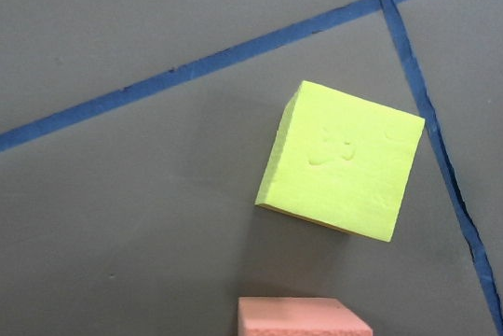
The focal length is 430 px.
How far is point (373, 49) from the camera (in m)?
0.257
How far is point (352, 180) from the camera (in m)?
0.199
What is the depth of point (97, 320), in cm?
25.6
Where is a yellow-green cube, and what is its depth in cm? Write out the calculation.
Location: (344, 149)
Endpoints: (322, 224), (360, 98)
Size in pixels = sqrt((360 - 322)^2 + (224 - 98)^2) = 132 px
Physical size: about 6.0 cm
Distance = focal length * physical size / size in pixels = 430 * 6.0 / 132 = 19.5 cm
